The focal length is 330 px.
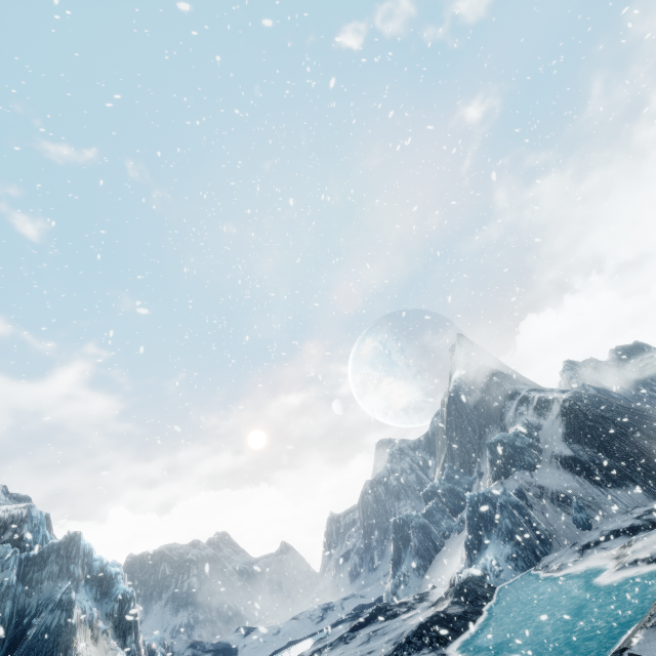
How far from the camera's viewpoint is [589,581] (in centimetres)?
1566

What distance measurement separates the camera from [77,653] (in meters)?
20.7

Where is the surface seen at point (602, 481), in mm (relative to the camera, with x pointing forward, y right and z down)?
(27953, 23367, 13059)

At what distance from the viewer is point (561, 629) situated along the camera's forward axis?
12359 millimetres

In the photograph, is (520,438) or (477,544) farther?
(520,438)

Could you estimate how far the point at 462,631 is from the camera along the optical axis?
16109 millimetres

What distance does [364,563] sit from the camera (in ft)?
253

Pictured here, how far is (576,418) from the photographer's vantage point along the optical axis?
33688 millimetres

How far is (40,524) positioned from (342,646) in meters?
27.2

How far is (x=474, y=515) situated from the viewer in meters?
30.1

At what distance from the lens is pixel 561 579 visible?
60.1ft

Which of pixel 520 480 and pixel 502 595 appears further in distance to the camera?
pixel 520 480

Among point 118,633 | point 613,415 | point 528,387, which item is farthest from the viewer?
point 528,387

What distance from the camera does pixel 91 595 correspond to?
25.9 m

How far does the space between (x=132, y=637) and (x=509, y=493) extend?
33127 mm

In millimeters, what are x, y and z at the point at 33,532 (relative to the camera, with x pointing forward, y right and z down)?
(27656, -24847, 17242)

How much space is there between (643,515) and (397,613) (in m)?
18.4

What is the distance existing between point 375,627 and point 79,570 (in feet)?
77.3

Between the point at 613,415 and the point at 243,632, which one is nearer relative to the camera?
the point at 613,415

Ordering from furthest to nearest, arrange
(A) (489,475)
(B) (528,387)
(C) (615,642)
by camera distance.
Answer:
(B) (528,387)
(A) (489,475)
(C) (615,642)

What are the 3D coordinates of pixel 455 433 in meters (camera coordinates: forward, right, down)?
(54.28, 21.12, 17.39)

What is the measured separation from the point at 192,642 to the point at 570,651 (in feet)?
200

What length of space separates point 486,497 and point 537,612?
52.8 ft
